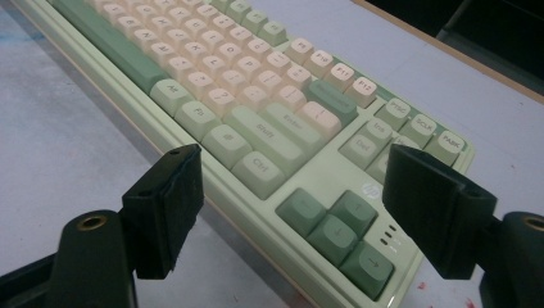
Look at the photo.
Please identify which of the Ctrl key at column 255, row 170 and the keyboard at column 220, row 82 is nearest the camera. The Ctrl key
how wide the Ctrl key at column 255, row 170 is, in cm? 2.2 centimeters
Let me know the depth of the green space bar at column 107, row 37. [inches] 7.0 inches
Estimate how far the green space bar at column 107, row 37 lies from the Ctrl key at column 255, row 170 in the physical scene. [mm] 134 millimeters
